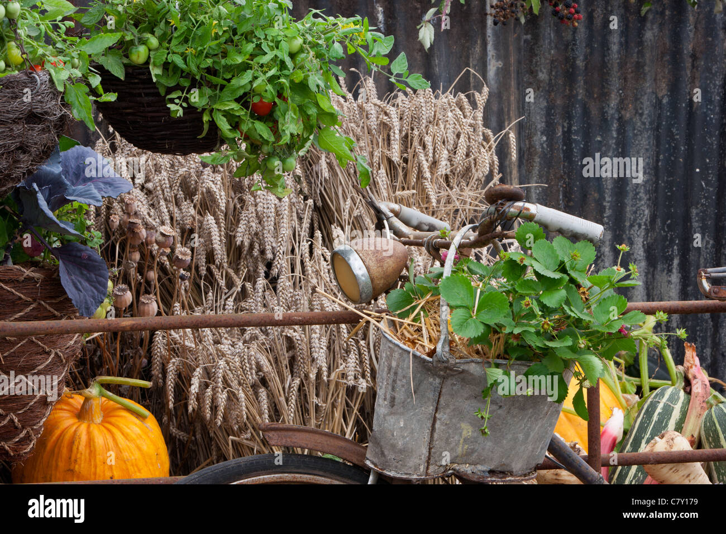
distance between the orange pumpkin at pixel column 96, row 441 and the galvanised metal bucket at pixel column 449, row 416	0.91 metres.
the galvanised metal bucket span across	0.38 metres.
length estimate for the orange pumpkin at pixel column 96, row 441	0.33 metres.
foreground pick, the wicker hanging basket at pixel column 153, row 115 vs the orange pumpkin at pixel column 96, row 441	The wicker hanging basket.
